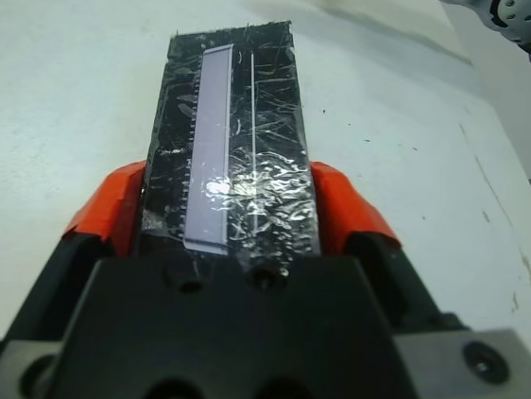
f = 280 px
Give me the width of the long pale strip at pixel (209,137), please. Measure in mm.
14 mm.

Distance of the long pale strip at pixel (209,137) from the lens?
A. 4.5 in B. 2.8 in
A.

